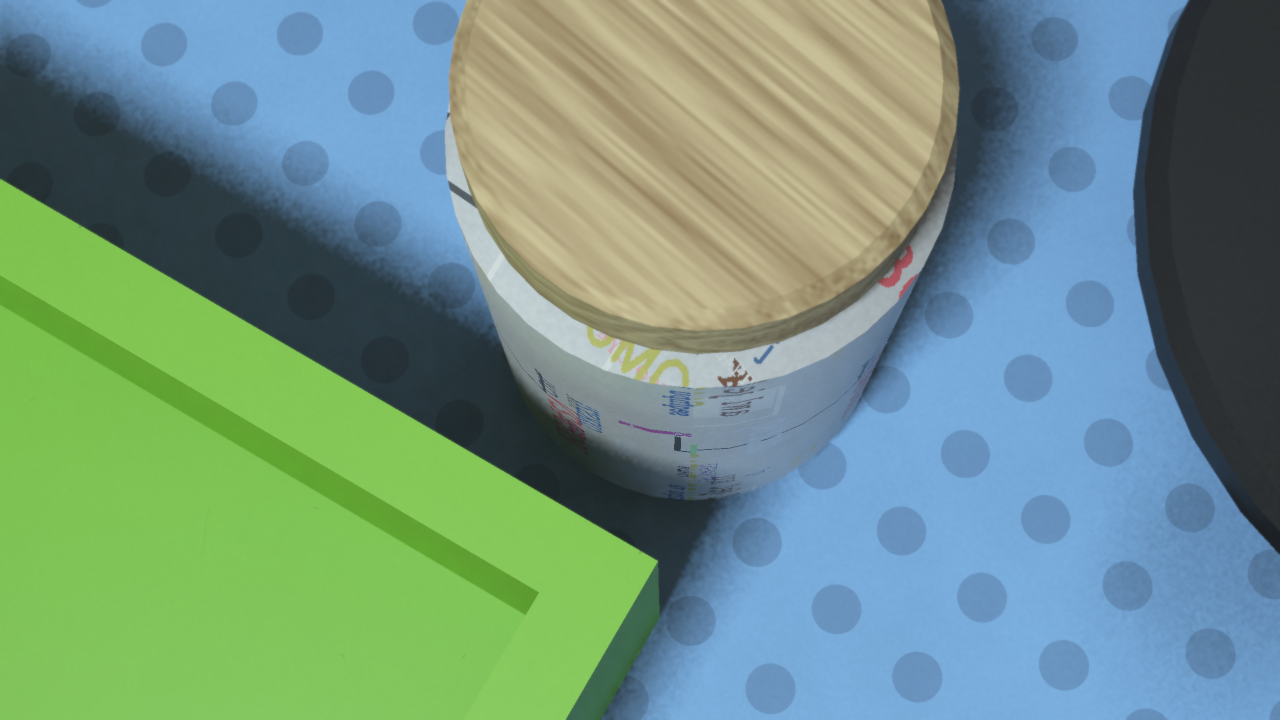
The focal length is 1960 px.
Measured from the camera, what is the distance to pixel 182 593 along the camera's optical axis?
1.007ft

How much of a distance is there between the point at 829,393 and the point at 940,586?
6.9cm

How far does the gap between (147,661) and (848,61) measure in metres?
0.16

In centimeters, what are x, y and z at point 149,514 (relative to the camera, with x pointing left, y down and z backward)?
(7.8, 2.4, -31.0)

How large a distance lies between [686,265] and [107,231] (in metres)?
0.15

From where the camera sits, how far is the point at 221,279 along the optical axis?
1.054ft

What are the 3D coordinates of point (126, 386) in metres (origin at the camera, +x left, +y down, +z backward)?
(0.082, 0.004, -0.314)

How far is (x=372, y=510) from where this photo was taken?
27.1cm

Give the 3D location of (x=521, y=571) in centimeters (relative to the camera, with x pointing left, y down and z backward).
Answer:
(1.4, 2.5, -23.5)

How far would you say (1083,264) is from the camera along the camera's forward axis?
12.60 inches

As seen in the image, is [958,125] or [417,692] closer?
[417,692]

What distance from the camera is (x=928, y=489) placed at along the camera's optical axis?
1.024 ft

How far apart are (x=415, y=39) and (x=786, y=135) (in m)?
0.14

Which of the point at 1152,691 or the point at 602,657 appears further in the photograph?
the point at 1152,691

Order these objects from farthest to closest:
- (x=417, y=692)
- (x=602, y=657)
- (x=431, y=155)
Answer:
(x=431, y=155), (x=417, y=692), (x=602, y=657)

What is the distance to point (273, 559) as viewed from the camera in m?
0.31

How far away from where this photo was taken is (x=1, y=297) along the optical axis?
0.29 metres

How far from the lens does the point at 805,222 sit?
20.6cm

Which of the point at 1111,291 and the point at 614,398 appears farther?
the point at 1111,291

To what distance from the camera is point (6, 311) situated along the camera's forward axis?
1.041 ft

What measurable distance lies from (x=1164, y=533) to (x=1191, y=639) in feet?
0.06

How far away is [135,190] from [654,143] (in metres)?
0.14

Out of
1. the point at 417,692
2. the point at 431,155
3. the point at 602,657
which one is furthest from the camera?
the point at 431,155
